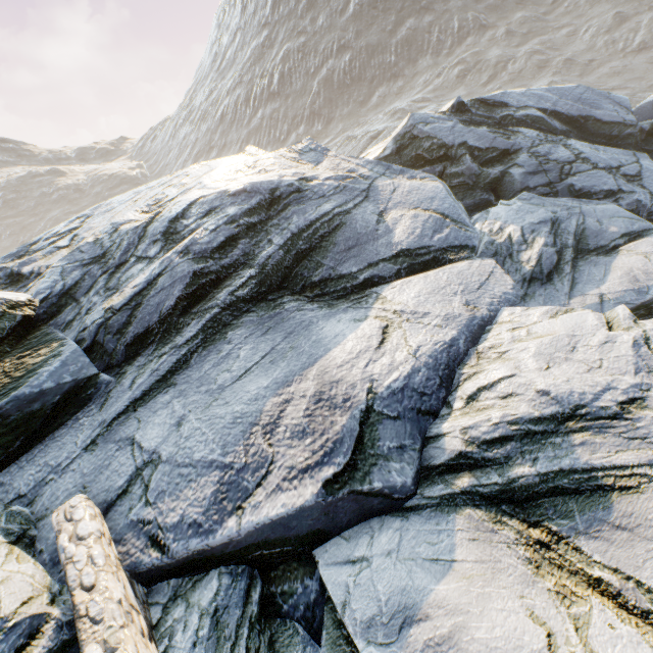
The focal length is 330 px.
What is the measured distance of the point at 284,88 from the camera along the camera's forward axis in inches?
3004

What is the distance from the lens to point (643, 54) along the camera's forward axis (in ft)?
145

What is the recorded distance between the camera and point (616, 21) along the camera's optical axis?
5031 cm

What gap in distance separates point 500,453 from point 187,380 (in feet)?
20.1

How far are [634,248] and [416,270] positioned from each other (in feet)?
22.2

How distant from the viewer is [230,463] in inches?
207

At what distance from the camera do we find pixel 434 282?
27.0 feet

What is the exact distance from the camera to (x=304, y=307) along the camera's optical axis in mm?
8531

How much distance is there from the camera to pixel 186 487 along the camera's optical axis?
17.0ft

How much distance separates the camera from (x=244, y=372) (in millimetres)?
6941

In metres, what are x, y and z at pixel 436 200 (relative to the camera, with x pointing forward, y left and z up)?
(11.17, -3.75, 4.31)

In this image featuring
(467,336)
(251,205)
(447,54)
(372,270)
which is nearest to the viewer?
(467,336)

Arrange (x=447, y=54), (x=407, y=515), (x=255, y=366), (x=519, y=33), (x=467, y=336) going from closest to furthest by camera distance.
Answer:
(x=407, y=515) → (x=467, y=336) → (x=255, y=366) → (x=519, y=33) → (x=447, y=54)

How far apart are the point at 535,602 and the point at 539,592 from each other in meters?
0.13

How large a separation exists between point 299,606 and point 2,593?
3.66 meters

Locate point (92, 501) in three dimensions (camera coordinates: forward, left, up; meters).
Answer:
(5.17, 3.71, -2.77)

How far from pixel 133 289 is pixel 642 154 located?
2127cm

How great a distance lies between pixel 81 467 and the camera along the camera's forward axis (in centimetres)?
605

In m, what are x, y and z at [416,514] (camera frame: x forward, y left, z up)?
(4.87, -1.35, -2.81)

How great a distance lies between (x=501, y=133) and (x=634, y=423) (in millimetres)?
16479

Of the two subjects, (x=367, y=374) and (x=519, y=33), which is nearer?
(x=367, y=374)

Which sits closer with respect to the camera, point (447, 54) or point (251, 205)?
point (251, 205)

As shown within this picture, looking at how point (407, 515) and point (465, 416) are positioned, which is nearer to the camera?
point (407, 515)
